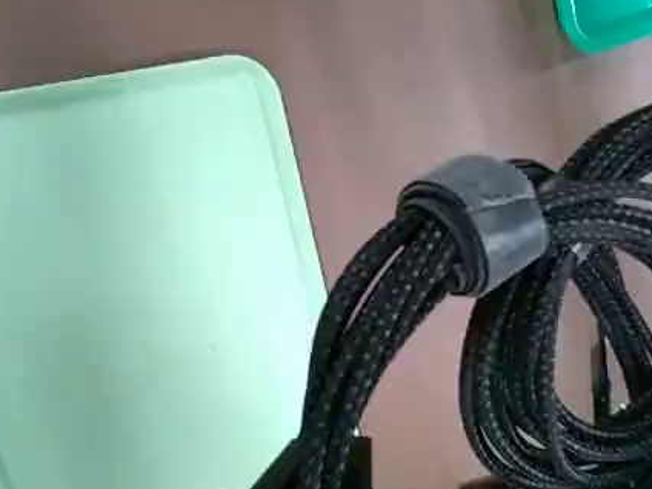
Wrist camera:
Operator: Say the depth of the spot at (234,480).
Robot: Approx. 0.484 m
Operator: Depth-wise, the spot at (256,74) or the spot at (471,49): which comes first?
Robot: The spot at (256,74)
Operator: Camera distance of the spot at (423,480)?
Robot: Approx. 0.564 m
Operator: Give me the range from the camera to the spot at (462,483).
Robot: Approx. 0.583 m
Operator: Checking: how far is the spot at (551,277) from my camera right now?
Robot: Approx. 0.144 m
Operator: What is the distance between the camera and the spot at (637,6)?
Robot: Approx. 0.614 m
